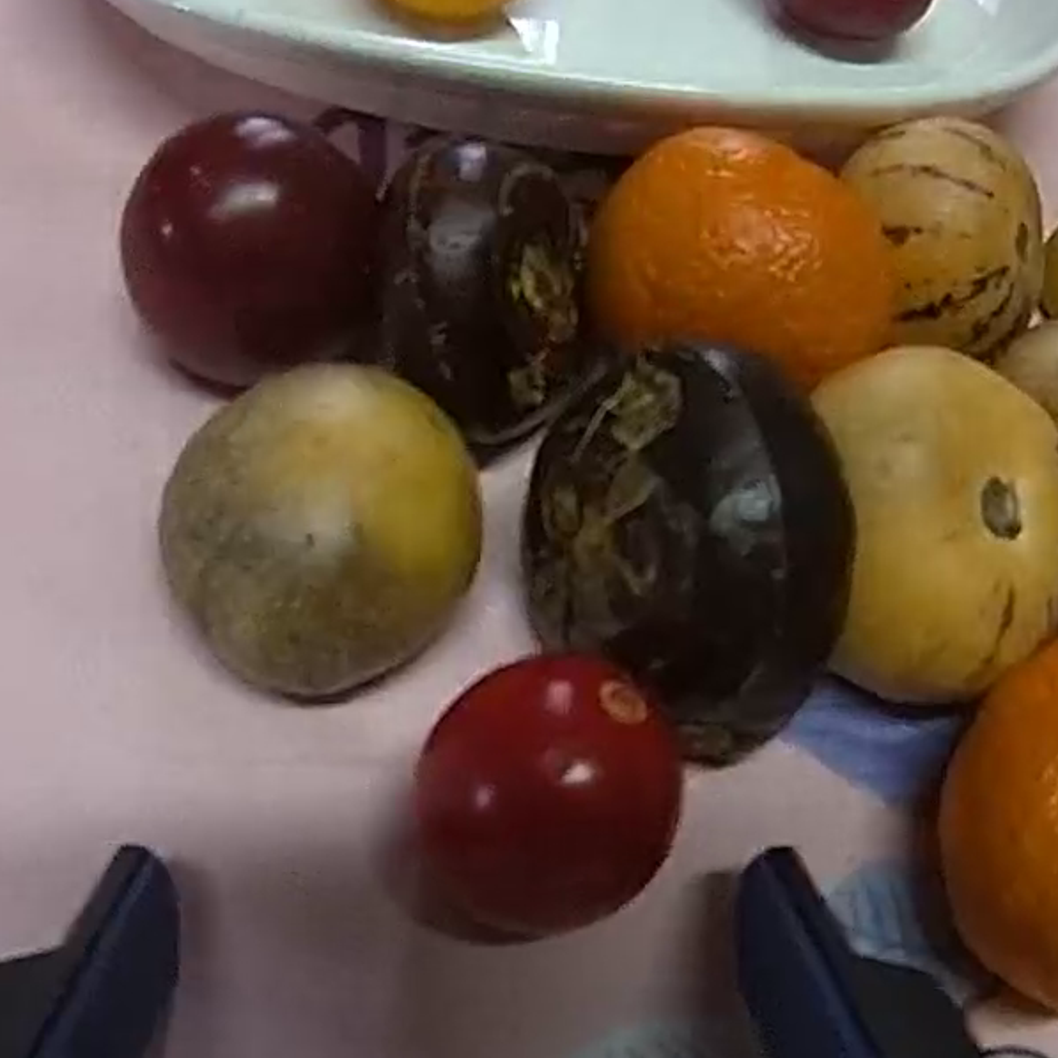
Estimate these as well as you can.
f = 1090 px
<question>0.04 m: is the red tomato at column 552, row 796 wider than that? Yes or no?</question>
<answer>no</answer>
